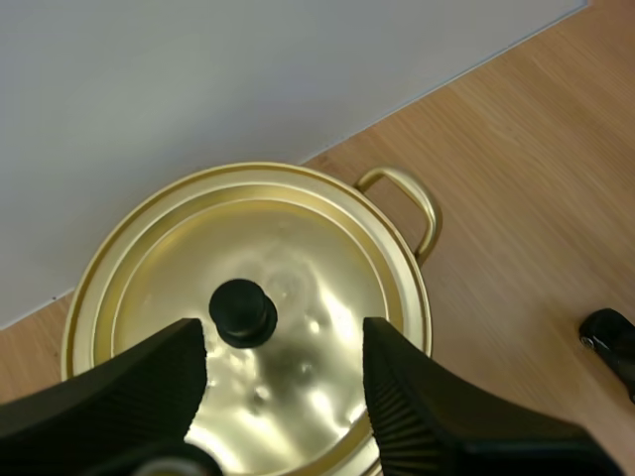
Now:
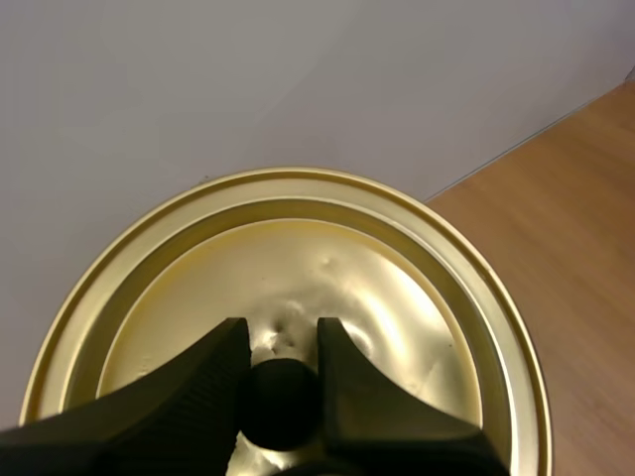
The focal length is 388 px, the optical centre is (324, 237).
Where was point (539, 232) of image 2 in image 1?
[600, 130]
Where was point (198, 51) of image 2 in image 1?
out of view
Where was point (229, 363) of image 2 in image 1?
on the gripper
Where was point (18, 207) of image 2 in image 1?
out of view
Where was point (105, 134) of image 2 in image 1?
out of view
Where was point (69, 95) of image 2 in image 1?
out of view
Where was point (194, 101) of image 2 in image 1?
out of view
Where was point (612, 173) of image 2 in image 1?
out of view
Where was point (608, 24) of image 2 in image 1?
out of view
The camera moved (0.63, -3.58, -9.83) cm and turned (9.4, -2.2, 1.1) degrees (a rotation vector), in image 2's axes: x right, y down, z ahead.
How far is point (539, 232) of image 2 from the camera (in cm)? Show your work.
In image 1: (600, 130)
Lens distortion: small
With the camera's turn undone = (600, 130) rotated by (-9.4, 2.2, -1.1) degrees = (612, 189)
Disparity in x = 612 - 539 = 73 px
Pixels from centre = 612 - 324 = 288 px
Depth = (focal length · move right - pixels from centre · move ahead) / disparity = (388 · 0.63 - 288 · (-9.83)) / 73 = (244.44 - (-2831.04)) / 73 = 3075.48 / 73 = 42.1 cm
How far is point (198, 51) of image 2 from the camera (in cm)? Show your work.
In image 1: out of view, so can't triangulate
Depth by eye ≈ 16.8 cm
